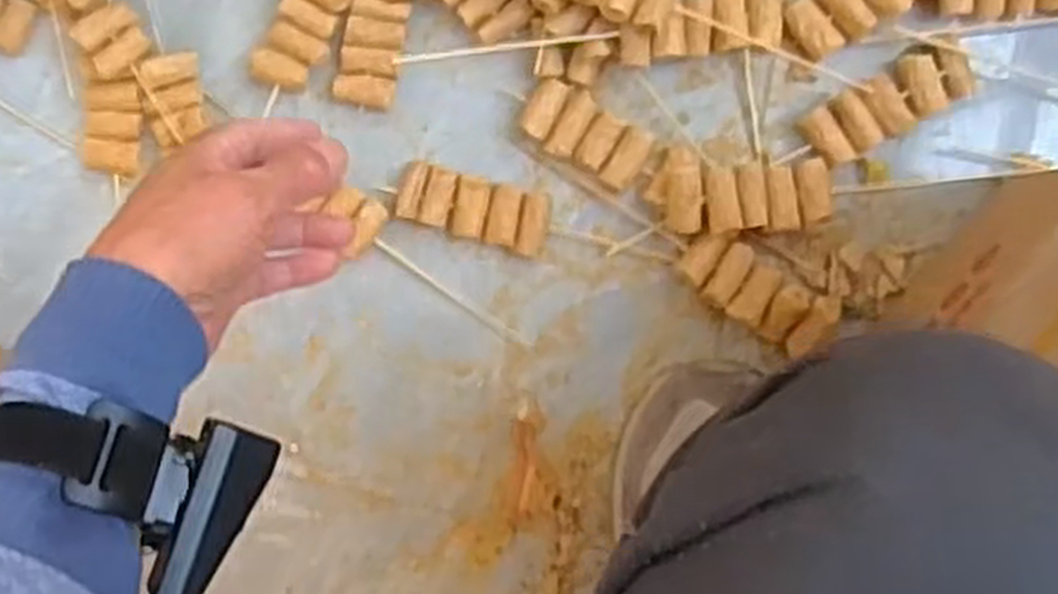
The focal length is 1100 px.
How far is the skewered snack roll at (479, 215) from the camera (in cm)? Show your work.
Opposite edges: (395, 187), (549, 228)
True size ~ 9.9 cm
Apparent size = sqrt((549 - 395)**2 + (228 - 187)**2) = 159 px
Distance from the camera = focal length * true size / apparent size = 1100 * 9.9 / 159 = 68.5 cm
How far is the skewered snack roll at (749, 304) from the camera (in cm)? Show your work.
Opposite edges: (687, 248), (825, 334)
True size ~ 9.6 cm
Apparent size = sqrt((825 - 687)**2 + (334 - 248)**2) = 163 px
Distance from the camera = focal length * true size / apparent size = 1100 * 9.6 / 163 = 64.8 cm
